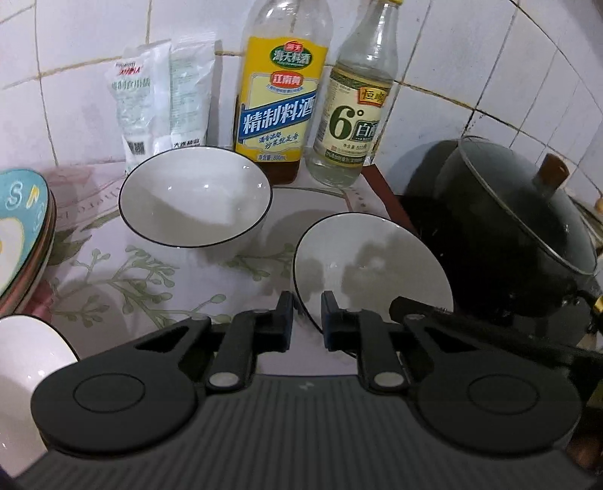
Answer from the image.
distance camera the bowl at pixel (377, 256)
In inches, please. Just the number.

8.6

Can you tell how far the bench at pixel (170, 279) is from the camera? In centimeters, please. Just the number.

20.6

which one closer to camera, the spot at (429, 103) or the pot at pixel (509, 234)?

pot at pixel (509, 234)

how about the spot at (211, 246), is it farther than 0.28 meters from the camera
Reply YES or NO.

NO

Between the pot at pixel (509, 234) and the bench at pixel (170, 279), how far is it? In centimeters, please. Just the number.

29.9

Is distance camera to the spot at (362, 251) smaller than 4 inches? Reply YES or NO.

NO

